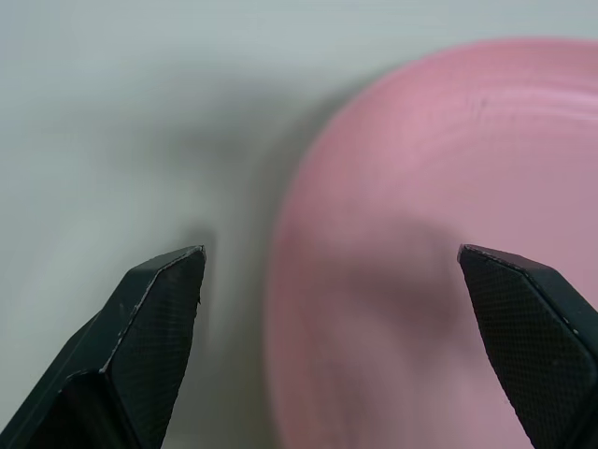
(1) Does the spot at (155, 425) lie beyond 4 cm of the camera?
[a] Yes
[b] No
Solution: a
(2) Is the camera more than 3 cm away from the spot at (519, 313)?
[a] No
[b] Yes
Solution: b
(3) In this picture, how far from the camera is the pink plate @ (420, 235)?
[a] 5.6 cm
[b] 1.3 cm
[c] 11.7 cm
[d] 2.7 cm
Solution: c
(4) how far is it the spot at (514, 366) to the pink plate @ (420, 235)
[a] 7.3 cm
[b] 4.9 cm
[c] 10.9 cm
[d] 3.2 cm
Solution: b
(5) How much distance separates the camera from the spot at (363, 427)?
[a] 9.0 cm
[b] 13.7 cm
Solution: a
